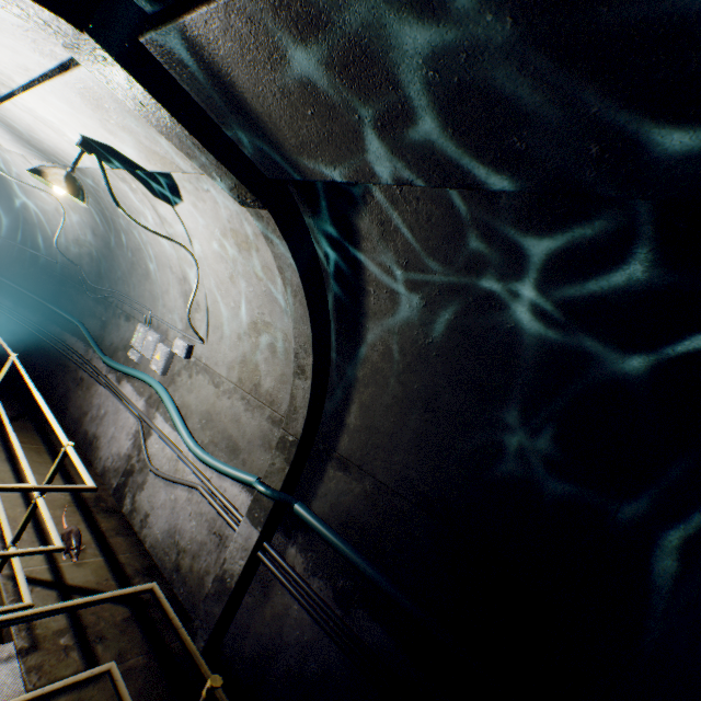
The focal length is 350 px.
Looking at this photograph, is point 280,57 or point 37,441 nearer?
point 280,57

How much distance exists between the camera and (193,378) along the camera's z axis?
4.76 m

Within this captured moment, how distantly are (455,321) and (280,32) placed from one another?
1.61 meters

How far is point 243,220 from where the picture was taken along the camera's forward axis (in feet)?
9.96

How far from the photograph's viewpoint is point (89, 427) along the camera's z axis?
5785mm

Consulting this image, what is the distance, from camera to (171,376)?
5.06 m

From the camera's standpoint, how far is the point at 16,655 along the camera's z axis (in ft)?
8.48

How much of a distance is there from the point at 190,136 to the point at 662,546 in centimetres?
325

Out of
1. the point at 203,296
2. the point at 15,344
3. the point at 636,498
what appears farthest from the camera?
the point at 15,344

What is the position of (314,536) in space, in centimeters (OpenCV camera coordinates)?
(-33, 170, 321)

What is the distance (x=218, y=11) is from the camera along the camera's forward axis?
3.76 feet

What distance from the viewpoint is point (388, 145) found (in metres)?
1.36

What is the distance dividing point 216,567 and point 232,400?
1.76m

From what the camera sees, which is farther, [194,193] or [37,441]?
[37,441]

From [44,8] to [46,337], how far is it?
7219 millimetres

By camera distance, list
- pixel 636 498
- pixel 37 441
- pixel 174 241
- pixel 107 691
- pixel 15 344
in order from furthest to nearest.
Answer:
pixel 15 344
pixel 37 441
pixel 174 241
pixel 107 691
pixel 636 498

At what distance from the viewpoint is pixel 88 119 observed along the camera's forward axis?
8.63 feet

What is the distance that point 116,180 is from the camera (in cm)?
425

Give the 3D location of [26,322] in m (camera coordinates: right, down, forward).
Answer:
(-6.53, -0.56, 7.07)

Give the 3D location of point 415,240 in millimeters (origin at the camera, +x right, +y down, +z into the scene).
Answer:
(366, -619, 1971)

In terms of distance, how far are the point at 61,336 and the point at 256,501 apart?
19.7 ft

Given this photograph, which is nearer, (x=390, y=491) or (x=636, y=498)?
(x=636, y=498)

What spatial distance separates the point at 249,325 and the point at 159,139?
6.52 feet
